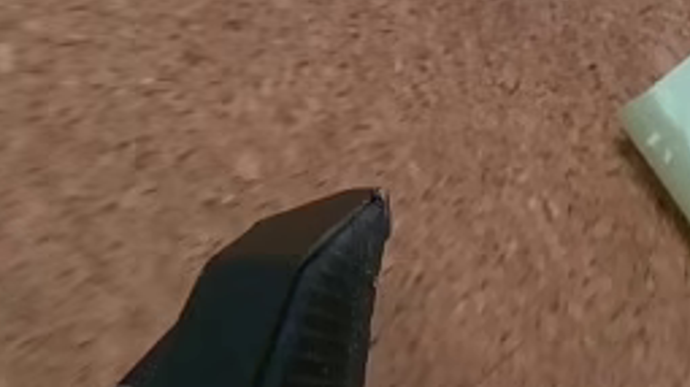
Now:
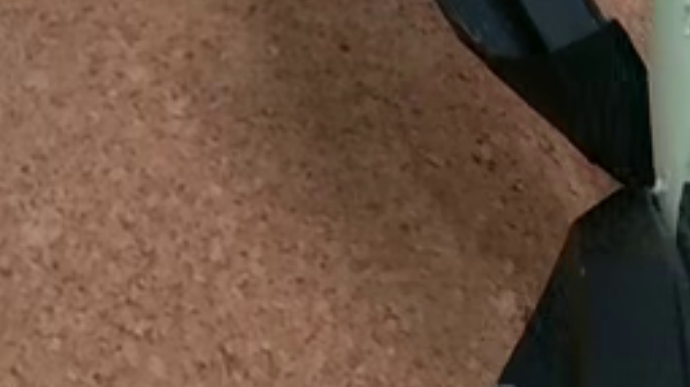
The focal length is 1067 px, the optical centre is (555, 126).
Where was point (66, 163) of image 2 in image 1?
out of view
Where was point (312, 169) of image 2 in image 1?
out of view
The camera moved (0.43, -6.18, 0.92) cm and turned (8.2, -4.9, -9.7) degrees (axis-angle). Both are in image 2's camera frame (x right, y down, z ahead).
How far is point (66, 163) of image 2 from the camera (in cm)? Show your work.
In image 1: out of view, so can't triangulate
Depth by eye ≈ 17.3 cm
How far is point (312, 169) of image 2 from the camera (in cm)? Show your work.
In image 1: out of view, so can't triangulate
Depth by eye ≈ 18.4 cm
